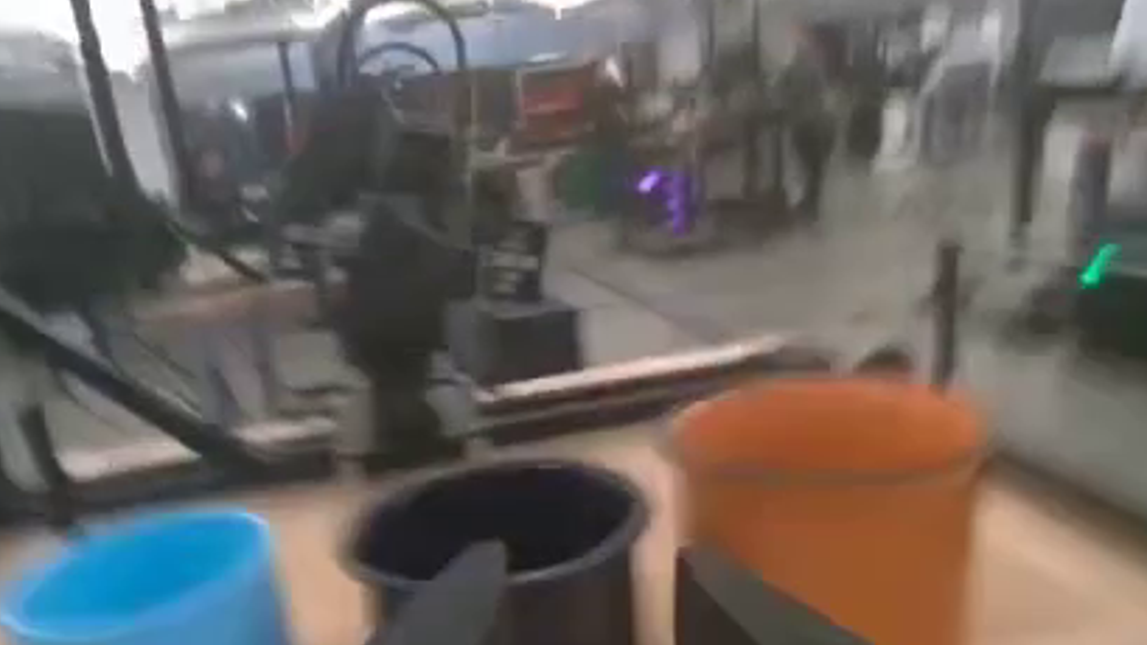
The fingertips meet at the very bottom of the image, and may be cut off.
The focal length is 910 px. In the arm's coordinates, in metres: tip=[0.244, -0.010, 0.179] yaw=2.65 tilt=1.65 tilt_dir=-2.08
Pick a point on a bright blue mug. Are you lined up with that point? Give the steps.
Bright blue mug: pixel (147, 621)
Going straight down, the gripper lands: below the picture
Error right in the picture ≈ -0.121 m
Error up in the picture ≈ 0.144 m
Picture right, in the arm's axes = (cos(yaw), sin(yaw)) = (cos(2.65), sin(2.65)) = (-0.882, 0.472)
Picture up, in the arm's axes = (-sin(yaw), cos(yaw)) = (-0.472, -0.882)
Move = error right · picture right + error up · picture up = -0.121 · (-0.882, 0.472) + 0.144 · (-0.472, -0.882) = (0.039, -0.184) m
Target = tip + move = (0.244, -0.010) + (0.039, -0.184) = (0.283, -0.194) m
Length of the move = √(0.039² + (-0.184)²) = 0.188 m
Lined up (within 0.02 m)? 0.188 ≥ 0.02, so no
